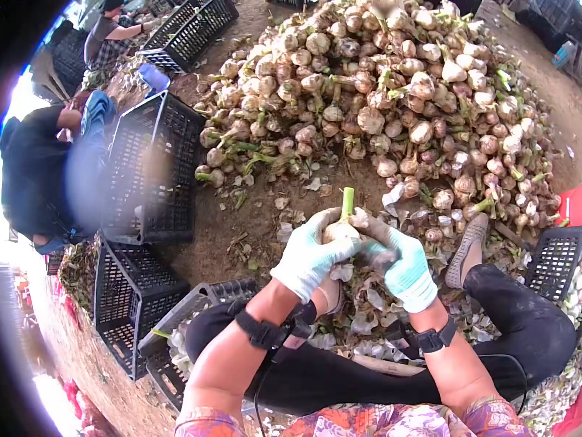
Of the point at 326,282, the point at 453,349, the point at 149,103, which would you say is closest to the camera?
the point at 453,349

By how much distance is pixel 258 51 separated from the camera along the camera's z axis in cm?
58.2

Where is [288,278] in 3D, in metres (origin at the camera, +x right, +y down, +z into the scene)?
(-0.003, 0.066, 0.241)

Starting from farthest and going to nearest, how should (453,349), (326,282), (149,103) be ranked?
(149,103) → (326,282) → (453,349)

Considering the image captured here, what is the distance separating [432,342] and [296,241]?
22.0 centimetres

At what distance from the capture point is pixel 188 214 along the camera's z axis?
678mm

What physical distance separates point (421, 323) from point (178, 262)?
2.428 feet

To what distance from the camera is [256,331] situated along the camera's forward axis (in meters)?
0.234

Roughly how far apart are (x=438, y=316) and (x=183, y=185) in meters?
0.724

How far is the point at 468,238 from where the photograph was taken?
0.446m

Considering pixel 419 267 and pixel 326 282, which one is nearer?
pixel 419 267

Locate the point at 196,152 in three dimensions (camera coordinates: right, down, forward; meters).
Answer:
(-0.329, -0.221, 0.693)

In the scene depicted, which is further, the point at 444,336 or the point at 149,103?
the point at 149,103

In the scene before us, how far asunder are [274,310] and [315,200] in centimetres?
40.8

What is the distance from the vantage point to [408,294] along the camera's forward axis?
0.229m

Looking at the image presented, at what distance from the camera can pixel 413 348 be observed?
9.73 inches

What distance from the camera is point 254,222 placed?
64.3cm

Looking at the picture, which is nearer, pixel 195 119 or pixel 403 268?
pixel 403 268

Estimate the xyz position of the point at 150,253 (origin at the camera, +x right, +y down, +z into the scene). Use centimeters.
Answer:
(-53.5, 12.3, 71.2)

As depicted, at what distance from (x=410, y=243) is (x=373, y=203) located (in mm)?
340

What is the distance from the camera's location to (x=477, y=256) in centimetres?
42.1

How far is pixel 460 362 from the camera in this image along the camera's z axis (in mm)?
179

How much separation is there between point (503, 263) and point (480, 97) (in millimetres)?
512
